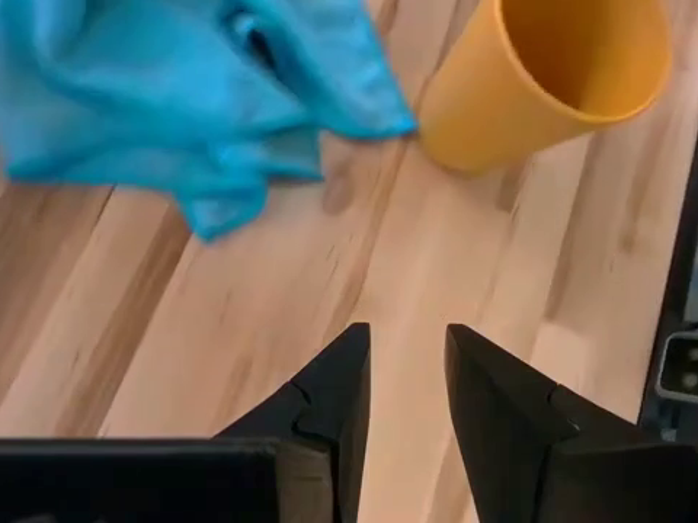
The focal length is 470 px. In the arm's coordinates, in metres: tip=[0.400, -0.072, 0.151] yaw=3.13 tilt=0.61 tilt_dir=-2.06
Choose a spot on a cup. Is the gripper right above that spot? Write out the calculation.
Cup: pixel (554, 67)
Where the gripper would land: (302, 350)
Offset right in the picture: about 0.133 m
Offset up in the picture: about 0.163 m
Picture right, in the arm's axes = (cos(yaw), sin(yaw)) = (cos(3.13), sin(3.13)) = (-1.000, 0.012)
Picture up, in the arm's axes = (-sin(yaw), cos(yaw)) = (-0.012, -1.000)
Move = offset right * picture right + offset up * picture up = 0.133 * (-1.000, 0.012) + 0.163 * (-0.012, -1.000) = (-0.135, -0.161) m
Goal = tip + move = (0.400, -0.072) + (-0.135, -0.161) = (0.265, -0.233) m
Length of the move = sqrt((-0.135)^2 + (-0.161)^2) = 0.210 m
Lined up (within 0.02 m)? 0.210 >= 0.02, so no
